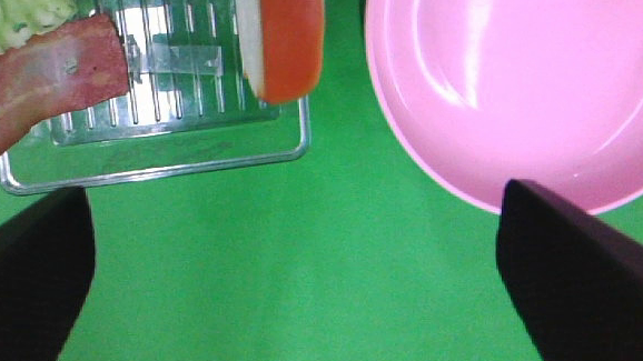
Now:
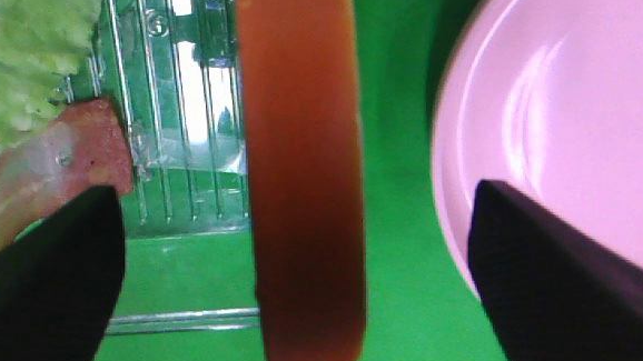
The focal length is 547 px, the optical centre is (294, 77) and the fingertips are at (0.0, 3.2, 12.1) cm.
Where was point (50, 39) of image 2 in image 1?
out of view
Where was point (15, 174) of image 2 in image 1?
[31, 75]
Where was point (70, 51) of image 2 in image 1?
out of view
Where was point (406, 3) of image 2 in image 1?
out of view
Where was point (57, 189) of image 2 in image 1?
[64, 93]
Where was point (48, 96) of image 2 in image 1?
[64, 0]
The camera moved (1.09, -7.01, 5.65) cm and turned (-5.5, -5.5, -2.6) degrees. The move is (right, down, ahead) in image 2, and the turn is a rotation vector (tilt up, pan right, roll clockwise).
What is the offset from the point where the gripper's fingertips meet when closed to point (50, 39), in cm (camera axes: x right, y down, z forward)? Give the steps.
Match in image 1: out of view, so can't triangulate
Estimated depth ≈ 19.8 cm
Right of the camera = (x - centre x) · depth / focal length = (50 - 294) · 19.8 / 547 = -8.8 cm
Down from the camera = (y - centre y) · depth / focal length = (39 - 77) · 19.8 / 547 = -1.4 cm
Offset = (right, down, depth) - fingertips = (-8.8, -1.4, 19.8) - (0.0, 3.2, 12.1) = (-8.8, -4.6, 7.7) cm
Between the fingers? no
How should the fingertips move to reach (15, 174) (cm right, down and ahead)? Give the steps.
Match in image 1: (31, 75)
Lens distortion: small
With the camera's turn undone = (31, 75) rotated by (5.5, 5.5, 2.6) degrees = (93, 13)
Parallax in y = 13 - 174 = -161 px
Pixels from centre = 13 - 77 = -64 px
Depth = (focal length · move down - pixels from centre · move ahead) / parallax = (547 · (-7.01) - (-64) · 5.65) / (-161) = (-3834.47 - (-361.6)) / (-161) = -3472.87 / (-161) = 21.6 cm
Right of the camera = (x - centre x) · depth / focal length = (15 - 294) · 21.6 / 547 = -11.0 cm
Down from the camera = (y - centre y) · depth / focal length = (174 - 77) · 21.6 / 547 = 3.8 cm
Offset = (right, down, depth) - fingertips = (-11.0, 3.8, 21.6) - (0.0, 3.2, 12.1) = (-11.0, 0.6, 9.5) cm
Between the fingers? no
